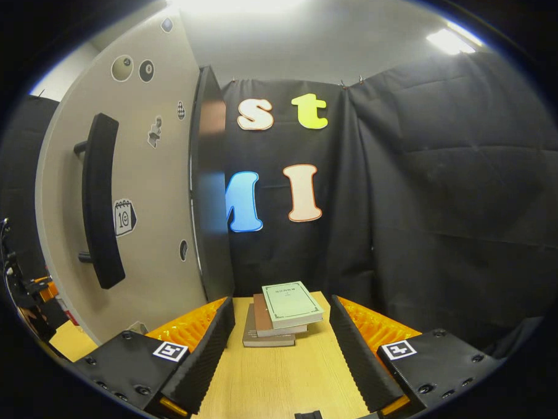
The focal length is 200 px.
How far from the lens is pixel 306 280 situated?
88.8 cm

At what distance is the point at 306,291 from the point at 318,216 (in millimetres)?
381

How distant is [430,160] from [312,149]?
0.518 metres

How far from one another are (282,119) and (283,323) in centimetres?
94.6

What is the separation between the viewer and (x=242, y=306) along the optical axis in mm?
708

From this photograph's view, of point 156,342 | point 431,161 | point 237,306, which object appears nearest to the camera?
point 156,342

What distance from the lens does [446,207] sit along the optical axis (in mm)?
484

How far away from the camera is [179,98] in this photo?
0.946ft

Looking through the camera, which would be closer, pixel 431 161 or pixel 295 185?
pixel 431 161

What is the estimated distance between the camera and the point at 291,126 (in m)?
0.859

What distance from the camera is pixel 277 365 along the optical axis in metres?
0.384

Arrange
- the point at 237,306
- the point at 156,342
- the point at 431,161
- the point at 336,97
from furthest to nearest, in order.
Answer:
the point at 336,97
the point at 237,306
the point at 431,161
the point at 156,342

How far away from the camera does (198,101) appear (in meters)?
0.358

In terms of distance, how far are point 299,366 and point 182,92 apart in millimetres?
804

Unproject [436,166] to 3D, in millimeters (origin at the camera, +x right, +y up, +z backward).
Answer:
(540, 175, -502)

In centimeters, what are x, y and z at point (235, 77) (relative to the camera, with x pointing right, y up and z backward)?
(-24.3, 83.4, -84.0)

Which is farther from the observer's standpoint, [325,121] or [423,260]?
[325,121]

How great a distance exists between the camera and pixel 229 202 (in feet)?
2.675

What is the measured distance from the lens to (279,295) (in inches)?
25.75

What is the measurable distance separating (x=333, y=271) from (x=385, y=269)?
0.263m

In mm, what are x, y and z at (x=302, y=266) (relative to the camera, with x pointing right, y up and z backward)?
(110, -305, -882)

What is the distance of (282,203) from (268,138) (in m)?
0.346

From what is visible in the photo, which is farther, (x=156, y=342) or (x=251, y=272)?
(x=251, y=272)
